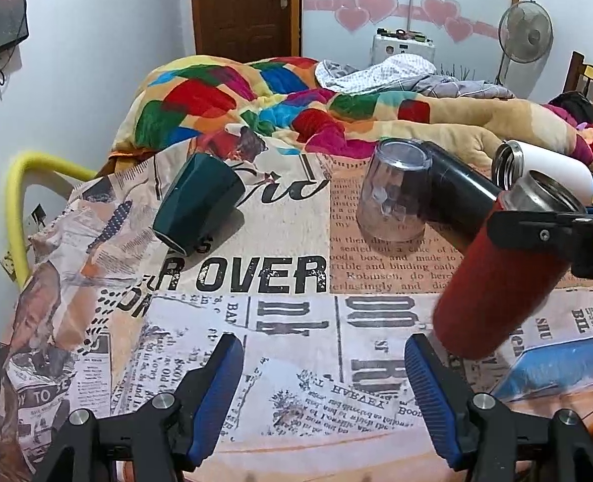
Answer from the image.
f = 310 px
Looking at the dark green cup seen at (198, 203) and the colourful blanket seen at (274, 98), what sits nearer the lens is the dark green cup.
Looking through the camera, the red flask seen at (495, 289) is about 0.139m away.
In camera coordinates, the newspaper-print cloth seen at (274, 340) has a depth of 0.232m.
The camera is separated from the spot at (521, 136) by 0.555m.
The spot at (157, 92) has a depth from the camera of 0.675m.
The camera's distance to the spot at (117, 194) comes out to 0.589m.
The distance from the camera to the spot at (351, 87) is 0.861m.
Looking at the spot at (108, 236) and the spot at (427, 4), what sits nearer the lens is the spot at (108, 236).
